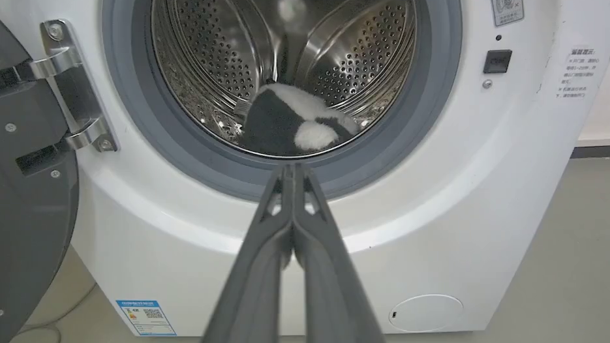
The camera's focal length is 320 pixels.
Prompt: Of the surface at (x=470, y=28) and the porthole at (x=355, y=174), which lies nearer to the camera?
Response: the surface at (x=470, y=28)

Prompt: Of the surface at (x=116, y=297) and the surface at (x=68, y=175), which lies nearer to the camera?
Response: the surface at (x=68, y=175)

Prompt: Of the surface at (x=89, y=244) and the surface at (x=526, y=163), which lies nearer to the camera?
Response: the surface at (x=526, y=163)

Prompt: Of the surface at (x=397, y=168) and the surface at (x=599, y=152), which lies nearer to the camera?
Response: the surface at (x=397, y=168)

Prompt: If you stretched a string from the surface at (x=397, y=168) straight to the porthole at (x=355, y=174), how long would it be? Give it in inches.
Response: Estimated: 2.0 inches.

